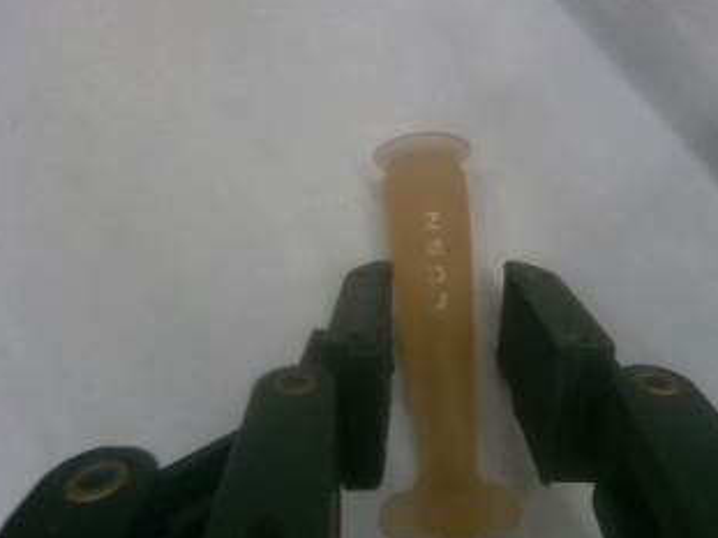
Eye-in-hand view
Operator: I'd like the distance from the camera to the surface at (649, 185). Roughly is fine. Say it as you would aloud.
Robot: eleven centimetres
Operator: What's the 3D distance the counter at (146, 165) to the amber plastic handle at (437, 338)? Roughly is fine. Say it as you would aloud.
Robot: nine centimetres
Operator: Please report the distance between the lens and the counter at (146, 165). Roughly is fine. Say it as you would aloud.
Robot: thirteen centimetres
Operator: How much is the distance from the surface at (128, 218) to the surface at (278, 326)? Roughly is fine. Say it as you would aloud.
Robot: five centimetres
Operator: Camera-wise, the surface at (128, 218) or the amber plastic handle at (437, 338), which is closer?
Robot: the amber plastic handle at (437, 338)
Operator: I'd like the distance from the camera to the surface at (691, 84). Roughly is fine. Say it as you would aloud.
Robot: twelve centimetres
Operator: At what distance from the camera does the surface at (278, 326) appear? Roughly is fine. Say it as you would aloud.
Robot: twelve centimetres
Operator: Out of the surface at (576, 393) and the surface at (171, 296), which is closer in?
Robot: the surface at (576, 393)
